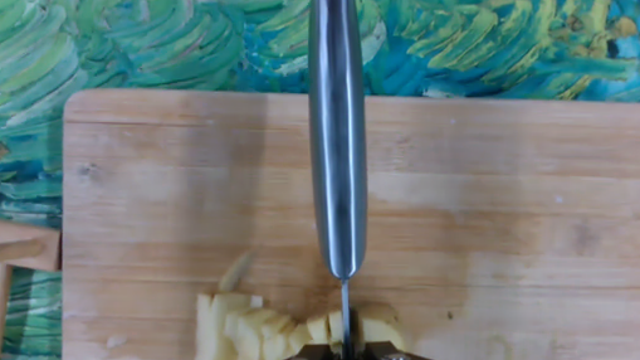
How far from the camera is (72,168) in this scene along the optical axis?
300 mm

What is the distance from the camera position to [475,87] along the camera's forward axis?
308mm

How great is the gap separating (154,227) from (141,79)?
7.9 centimetres

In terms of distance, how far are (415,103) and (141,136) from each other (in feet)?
0.466

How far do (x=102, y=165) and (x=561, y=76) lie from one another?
24.8 centimetres

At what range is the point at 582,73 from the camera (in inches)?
12.05

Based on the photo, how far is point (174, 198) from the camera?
297 mm

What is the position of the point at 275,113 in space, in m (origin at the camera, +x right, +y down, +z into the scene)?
(-0.023, -0.034, 0.296)

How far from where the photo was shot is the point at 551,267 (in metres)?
0.292

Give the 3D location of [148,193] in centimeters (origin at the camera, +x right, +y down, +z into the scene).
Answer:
(-8.8, 0.7, 29.8)

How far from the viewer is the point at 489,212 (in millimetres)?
293

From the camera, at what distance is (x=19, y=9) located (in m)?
0.314

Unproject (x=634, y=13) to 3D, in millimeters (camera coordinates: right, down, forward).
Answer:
(172, -91, 307)

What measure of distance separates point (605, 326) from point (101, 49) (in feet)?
0.999

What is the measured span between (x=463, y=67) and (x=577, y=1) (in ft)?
0.237

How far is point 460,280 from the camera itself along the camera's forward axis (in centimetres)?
29.3

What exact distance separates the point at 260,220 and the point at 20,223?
12.5 cm

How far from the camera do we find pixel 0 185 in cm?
31.5
